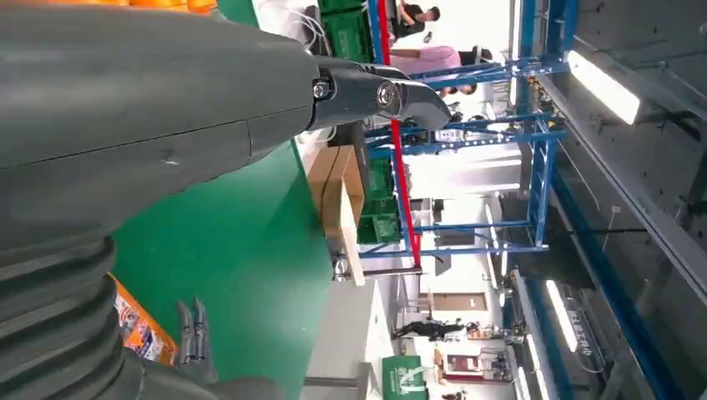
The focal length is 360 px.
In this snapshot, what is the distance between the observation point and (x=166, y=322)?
478mm

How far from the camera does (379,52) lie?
7.250 feet
